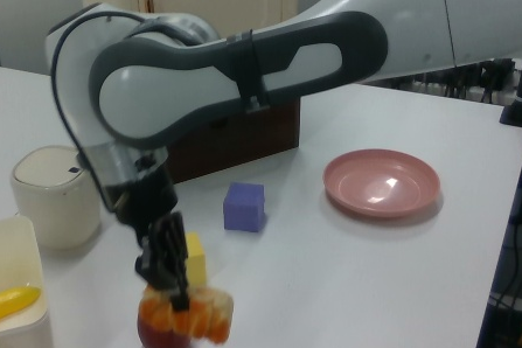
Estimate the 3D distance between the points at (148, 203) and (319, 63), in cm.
26.5
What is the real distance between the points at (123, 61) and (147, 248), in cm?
24.5
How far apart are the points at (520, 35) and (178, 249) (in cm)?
42.2
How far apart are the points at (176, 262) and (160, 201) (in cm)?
8.0
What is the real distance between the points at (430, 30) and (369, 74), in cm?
5.9
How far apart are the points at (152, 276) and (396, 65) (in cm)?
34.5
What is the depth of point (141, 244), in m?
0.78
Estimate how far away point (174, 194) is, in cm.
78.7
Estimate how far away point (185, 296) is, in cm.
82.3
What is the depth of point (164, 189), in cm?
77.2
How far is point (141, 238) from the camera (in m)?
0.78
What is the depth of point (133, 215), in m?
0.77
